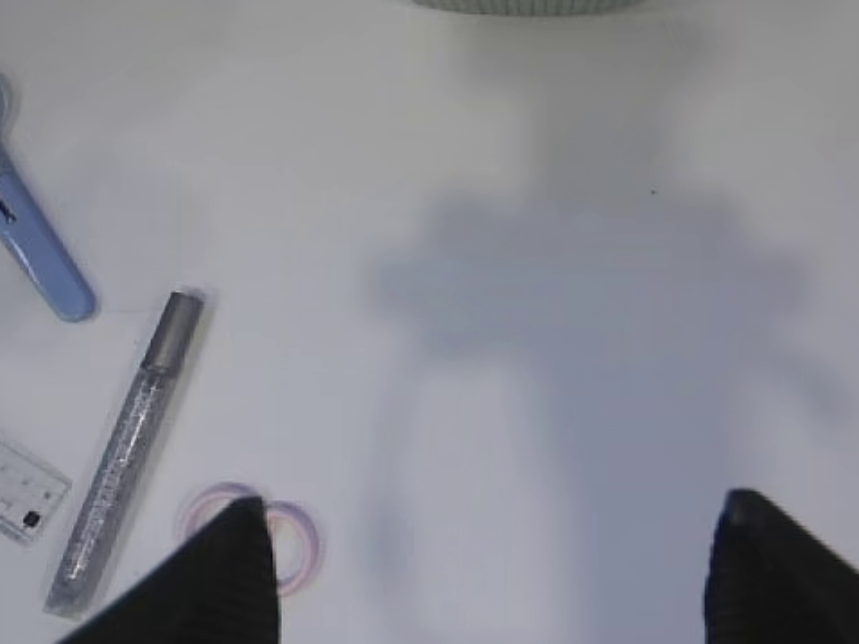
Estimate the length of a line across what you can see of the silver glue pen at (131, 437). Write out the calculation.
Actual size: about 12.8 cm
Edges: (64, 613), (186, 295)
Size in pixels = sqrt((186 - 64)^2 + (613 - 295)^2) = 341 px
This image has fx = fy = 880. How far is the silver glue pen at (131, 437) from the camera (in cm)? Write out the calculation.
Depth = focal length * actual size / size in pixels = 880 * 12.8 / 341 = 33.0 cm
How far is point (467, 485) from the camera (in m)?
0.34
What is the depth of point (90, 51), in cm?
37.4
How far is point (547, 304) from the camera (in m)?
0.35
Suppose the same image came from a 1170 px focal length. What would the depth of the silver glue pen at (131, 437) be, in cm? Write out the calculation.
Depth = focal length * actual size / size in pixels = 1170 * 12.8 / 341 = 43.9 cm
